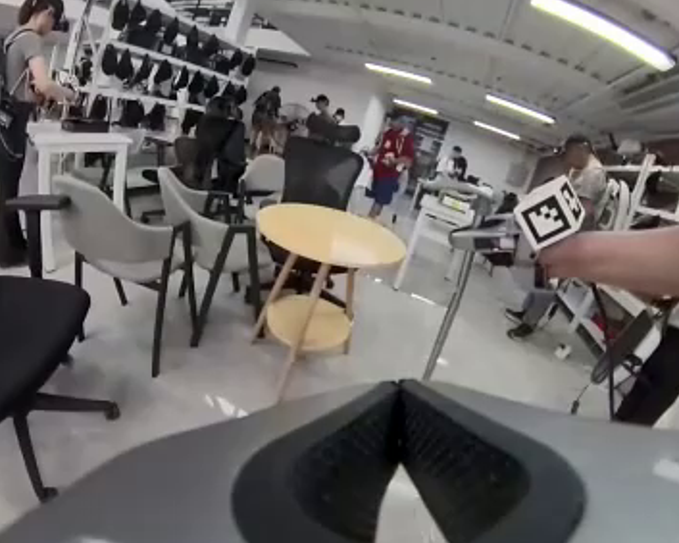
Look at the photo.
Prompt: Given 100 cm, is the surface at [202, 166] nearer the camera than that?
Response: No.

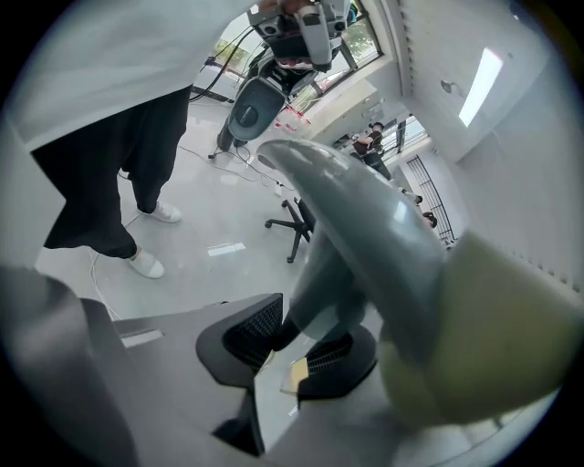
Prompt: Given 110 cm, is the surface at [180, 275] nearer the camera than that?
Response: Yes.

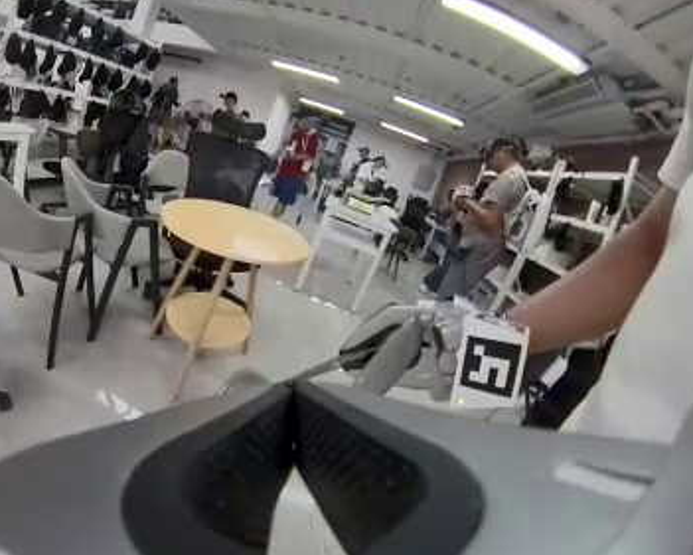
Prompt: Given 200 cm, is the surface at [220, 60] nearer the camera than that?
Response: No.

